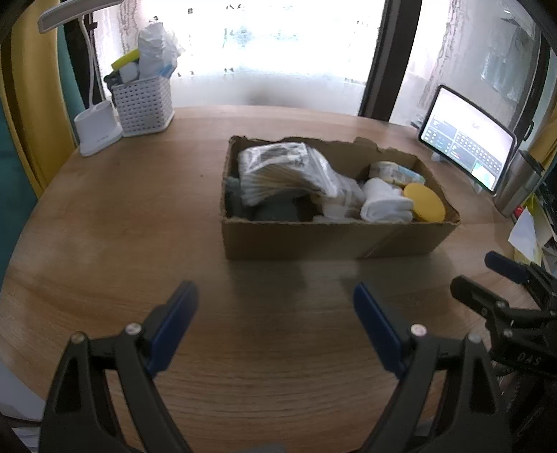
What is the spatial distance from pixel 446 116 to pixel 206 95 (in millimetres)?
599

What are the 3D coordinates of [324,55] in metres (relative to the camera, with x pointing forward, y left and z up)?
(0.415, -0.116, 0.418)

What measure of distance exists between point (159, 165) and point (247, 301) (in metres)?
0.243

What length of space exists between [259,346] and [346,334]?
79 mm

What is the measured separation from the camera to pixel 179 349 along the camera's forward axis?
6.07 inches

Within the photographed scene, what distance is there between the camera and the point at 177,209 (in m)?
0.245

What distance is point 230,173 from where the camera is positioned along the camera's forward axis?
207mm

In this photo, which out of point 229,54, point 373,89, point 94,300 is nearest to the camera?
point 94,300

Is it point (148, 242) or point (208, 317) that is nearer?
point (208, 317)

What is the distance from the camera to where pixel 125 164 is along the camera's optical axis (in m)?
0.289

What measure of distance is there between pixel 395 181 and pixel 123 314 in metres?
0.325

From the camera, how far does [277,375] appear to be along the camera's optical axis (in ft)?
0.500

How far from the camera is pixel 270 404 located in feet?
0.445

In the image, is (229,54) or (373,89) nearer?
(229,54)

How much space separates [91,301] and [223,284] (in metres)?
0.151

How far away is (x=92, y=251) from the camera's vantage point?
193mm

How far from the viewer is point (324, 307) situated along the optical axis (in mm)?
193

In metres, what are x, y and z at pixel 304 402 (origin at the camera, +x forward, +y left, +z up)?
(0.138, -0.022, -0.145)

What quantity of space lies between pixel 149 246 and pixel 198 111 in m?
0.348

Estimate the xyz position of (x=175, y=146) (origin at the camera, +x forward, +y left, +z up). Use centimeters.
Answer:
(32.5, 17.2, 13.4)

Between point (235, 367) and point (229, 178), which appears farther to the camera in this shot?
point (229, 178)

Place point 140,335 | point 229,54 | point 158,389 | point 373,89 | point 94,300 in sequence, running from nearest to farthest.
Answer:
1. point 140,335
2. point 158,389
3. point 94,300
4. point 229,54
5. point 373,89

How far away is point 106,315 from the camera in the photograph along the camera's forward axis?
0.155 m
